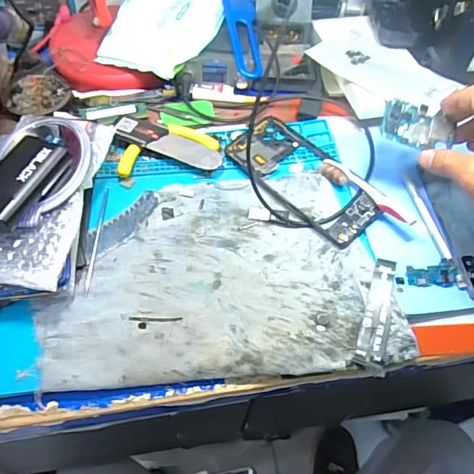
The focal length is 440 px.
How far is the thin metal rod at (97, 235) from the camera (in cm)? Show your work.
Endpoints: (107, 189), (85, 293)
Real size: about 9.4 cm
Size in pixels = sqrt((107 - 85)^2 + (293 - 189)^2) = 106 px
Distance = focal length * real size / size in pixels = 440 * 9.4 / 106 = 39.0 cm
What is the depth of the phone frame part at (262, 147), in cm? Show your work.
Endpoints: (238, 165), (279, 124)
Real size: about 6.0 cm
Size in pixels = sqrt((279 - 238)^2 + (165 - 124)^2) = 58 px
Distance = focal length * real size / size in pixels = 440 * 6.0 / 58 = 45.5 cm
